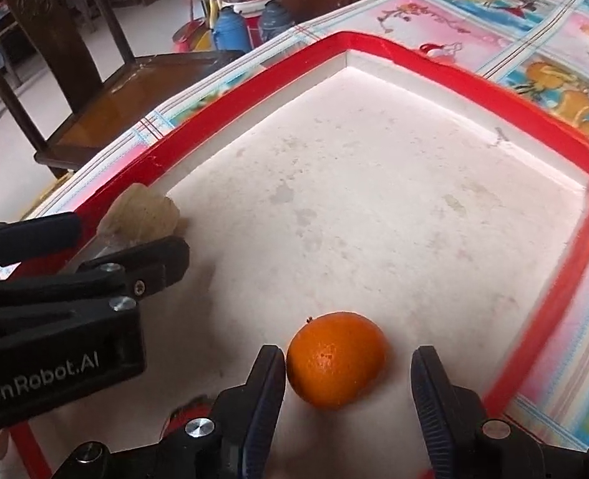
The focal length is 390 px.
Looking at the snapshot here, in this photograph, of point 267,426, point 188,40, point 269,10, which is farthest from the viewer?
point 188,40

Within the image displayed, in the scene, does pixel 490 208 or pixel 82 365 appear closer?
pixel 82 365

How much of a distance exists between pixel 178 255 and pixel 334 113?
0.14 metres

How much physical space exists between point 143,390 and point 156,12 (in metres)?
3.32

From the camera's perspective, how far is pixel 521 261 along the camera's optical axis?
15.3cm

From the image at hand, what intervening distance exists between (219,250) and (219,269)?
11 millimetres

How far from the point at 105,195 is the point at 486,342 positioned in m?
0.20

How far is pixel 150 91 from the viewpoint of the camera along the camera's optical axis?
81.0cm

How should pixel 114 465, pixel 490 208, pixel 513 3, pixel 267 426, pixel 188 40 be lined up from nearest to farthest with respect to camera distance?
pixel 114 465 → pixel 267 426 → pixel 490 208 → pixel 513 3 → pixel 188 40

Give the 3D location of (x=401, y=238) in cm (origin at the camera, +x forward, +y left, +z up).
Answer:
(17.1, -4.9, 0.0)

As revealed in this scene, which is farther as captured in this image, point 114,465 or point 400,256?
point 400,256

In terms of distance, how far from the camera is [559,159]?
0.17m

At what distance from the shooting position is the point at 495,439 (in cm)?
6.2

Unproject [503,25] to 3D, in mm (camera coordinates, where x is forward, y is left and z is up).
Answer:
(289, -194, 212)

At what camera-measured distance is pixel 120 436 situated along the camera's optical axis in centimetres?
13.8

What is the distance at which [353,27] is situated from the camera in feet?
0.95

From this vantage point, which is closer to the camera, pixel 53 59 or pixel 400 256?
pixel 400 256

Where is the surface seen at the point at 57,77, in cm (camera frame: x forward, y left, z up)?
(74.0, 58.6, 38.9)

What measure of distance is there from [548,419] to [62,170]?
1.01m

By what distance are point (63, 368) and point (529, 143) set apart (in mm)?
233

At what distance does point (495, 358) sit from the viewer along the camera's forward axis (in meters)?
0.13

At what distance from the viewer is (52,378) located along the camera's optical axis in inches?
2.72

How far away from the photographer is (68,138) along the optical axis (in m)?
0.77
